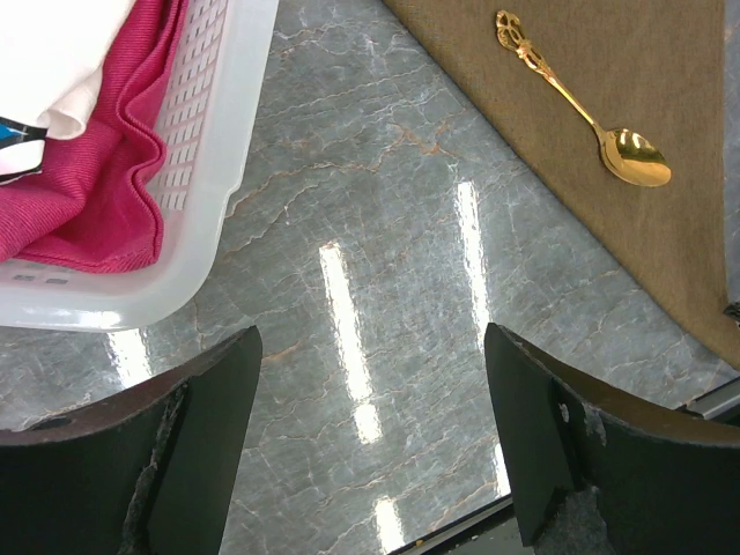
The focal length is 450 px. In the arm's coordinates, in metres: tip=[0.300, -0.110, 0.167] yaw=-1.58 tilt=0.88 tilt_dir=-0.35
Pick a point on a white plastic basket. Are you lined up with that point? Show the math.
White plastic basket: pixel (206, 116)
Going straight down, the gripper lands at: (282, 293)
Error right in the image ~ -0.047 m
Error up in the image ~ 0.081 m
Image right, in the arm's axes = (cos(yaw), sin(yaw)) = (cos(-1.58), sin(-1.58)) = (-0.009, -1.000)
Image up, in the arm's axes = (-sin(yaw), cos(yaw)) = (1.000, -0.009)
Move = error right * image right + error up * image up = -0.047 * (-0.009, -1.000) + 0.081 * (1.000, -0.009) = (0.081, 0.046) m
Goal = tip + move = (0.300, -0.110) + (0.081, 0.046) = (0.381, -0.064) m
Distance to move = sqrt(0.081**2 + 0.046**2) = 0.093 m
Lined up (within 0.02 m)? 0.093 >= 0.02, so no
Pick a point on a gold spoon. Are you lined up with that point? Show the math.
Gold spoon: pixel (630, 156)
Going straight down, the gripper lands at: (282, 293)
Error right in the image ~ 0.289 m
Error up in the image ~ 0.106 m
Image right, in the arm's axes = (cos(yaw), sin(yaw)) = (cos(-1.58), sin(-1.58)) = (-0.009, -1.000)
Image up, in the arm's axes = (-sin(yaw), cos(yaw)) = (1.000, -0.009)
Move = error right * image right + error up * image up = 0.289 * (-0.009, -1.000) + 0.106 * (1.000, -0.009) = (0.103, -0.290) m
Goal = tip + move = (0.300, -0.110) + (0.103, -0.290) = (0.403, -0.400) m
Distance to move = sqrt(0.103**2 + (-0.290)**2) = 0.308 m
Lined up (within 0.02 m)? 0.308 >= 0.02, so no
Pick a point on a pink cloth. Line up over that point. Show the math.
Pink cloth: pixel (86, 214)
Going straight down, the gripper lands at: (282, 293)
Error right in the image ~ -0.100 m
Error up in the image ~ 0.046 m
Image right, in the arm's axes = (cos(yaw), sin(yaw)) = (cos(-1.58), sin(-1.58)) = (-0.009, -1.000)
Image up, in the arm's axes = (-sin(yaw), cos(yaw)) = (1.000, -0.009)
Move = error right * image right + error up * image up = -0.100 * (-0.009, -1.000) + 0.046 * (1.000, -0.009) = (0.047, 0.100) m
Goal = tip + move = (0.300, -0.110) + (0.047, 0.100) = (0.347, -0.010) m
Distance to move = sqrt(0.047**2 + 0.100**2) = 0.110 m
Lined up before the move (within 0.02 m)? 0.110 >= 0.02, so no
